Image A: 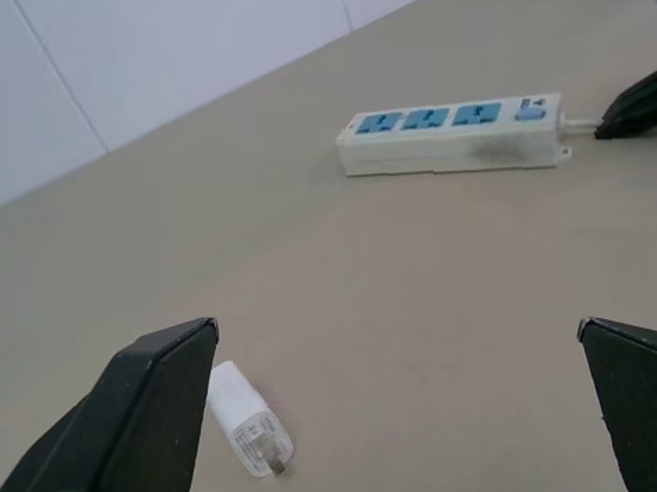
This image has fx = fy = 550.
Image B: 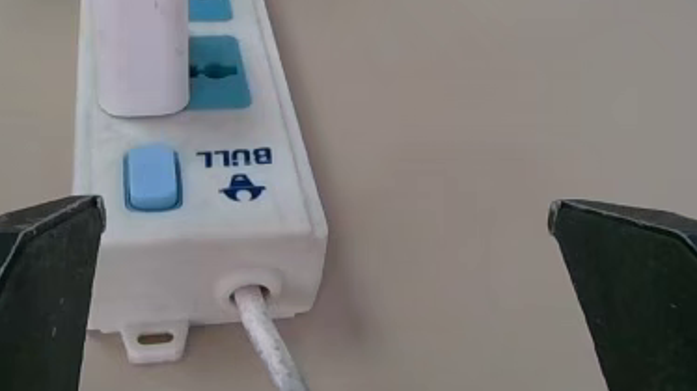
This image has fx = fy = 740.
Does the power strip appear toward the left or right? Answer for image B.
left
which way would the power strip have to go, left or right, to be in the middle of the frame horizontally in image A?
left
